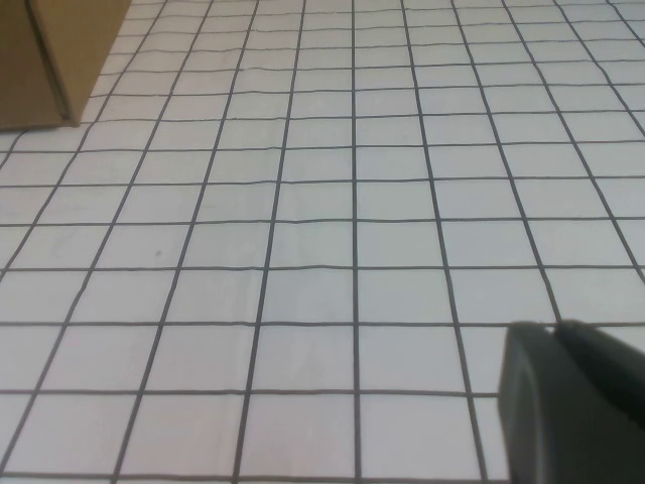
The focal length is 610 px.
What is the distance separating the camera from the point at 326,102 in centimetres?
45.5

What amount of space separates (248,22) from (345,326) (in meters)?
0.385

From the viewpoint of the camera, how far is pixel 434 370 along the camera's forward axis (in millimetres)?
270

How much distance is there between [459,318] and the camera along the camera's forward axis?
0.959 ft

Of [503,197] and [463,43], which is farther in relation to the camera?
[463,43]

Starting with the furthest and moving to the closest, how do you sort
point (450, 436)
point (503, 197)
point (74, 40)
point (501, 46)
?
point (501, 46) → point (74, 40) → point (503, 197) → point (450, 436)

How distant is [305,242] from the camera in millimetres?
339

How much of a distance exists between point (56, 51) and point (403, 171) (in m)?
0.245

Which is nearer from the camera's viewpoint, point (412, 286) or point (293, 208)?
point (412, 286)

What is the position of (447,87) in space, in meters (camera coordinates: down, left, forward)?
(-0.123, -0.101, 0.463)

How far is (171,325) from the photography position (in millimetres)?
299

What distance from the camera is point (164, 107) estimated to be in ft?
1.514

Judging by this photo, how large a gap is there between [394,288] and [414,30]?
319 mm

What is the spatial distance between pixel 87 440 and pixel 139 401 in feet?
0.083

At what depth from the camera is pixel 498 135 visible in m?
0.409

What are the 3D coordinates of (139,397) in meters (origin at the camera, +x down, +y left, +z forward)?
(0.065, 0.077, 0.268)

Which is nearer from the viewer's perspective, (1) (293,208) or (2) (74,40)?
(1) (293,208)

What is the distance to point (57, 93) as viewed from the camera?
1.388 ft

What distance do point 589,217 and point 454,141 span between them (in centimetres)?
10.3

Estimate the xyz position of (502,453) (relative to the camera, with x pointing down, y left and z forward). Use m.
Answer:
(0.080, -0.074, 0.240)

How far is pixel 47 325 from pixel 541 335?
0.263 metres

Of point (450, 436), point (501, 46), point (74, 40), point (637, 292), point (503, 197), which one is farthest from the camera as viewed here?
point (501, 46)

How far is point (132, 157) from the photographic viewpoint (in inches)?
16.22
